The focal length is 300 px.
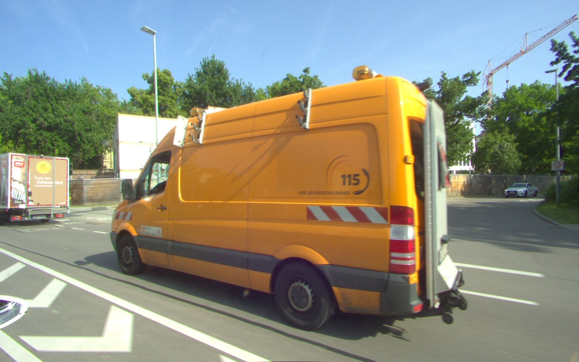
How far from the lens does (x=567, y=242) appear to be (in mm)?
8471

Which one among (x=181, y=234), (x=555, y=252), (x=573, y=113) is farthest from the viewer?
(x=573, y=113)

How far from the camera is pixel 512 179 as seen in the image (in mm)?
34686

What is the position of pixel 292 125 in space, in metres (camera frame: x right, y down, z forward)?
(0.03, -0.66, 3.32)

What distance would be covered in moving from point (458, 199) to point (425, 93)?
0.97 meters

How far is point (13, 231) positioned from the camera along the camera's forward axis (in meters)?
10.9

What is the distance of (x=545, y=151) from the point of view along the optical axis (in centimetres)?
4604

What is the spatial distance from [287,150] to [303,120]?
0.36 meters

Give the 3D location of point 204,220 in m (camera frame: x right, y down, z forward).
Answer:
(-1.16, 0.45, 4.00)

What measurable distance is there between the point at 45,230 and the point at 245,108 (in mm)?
11798

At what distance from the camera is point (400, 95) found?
2.72 m

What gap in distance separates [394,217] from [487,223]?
12.6 meters

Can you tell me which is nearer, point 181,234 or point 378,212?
point 378,212

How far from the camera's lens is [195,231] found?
13.5 ft

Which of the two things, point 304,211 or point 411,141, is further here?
point 304,211

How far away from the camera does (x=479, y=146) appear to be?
43816 mm

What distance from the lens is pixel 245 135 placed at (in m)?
3.73

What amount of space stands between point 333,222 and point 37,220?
1746cm

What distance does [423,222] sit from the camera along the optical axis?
8.23 feet

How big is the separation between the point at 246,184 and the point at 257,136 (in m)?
0.57

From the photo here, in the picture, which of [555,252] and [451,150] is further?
[555,252]

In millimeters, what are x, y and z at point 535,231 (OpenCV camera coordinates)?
(8663, 1525, 10439)

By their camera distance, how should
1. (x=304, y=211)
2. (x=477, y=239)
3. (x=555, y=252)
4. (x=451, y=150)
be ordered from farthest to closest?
(x=477, y=239) > (x=555, y=252) > (x=304, y=211) > (x=451, y=150)
